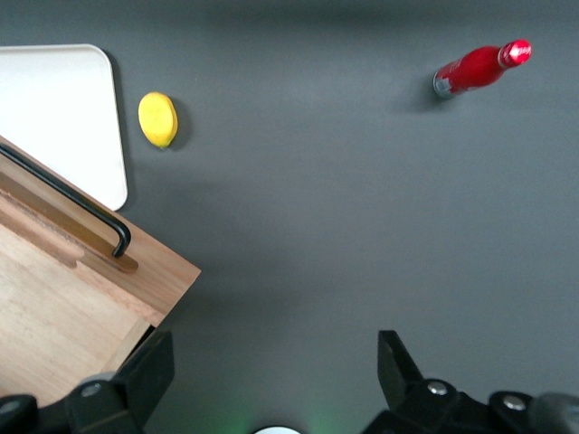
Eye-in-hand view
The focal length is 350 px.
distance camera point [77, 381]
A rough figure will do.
43 centimetres
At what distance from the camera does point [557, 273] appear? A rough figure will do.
65 centimetres
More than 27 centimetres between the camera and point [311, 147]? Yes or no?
yes
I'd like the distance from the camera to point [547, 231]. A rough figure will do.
64 centimetres
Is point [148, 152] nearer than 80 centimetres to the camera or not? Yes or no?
yes
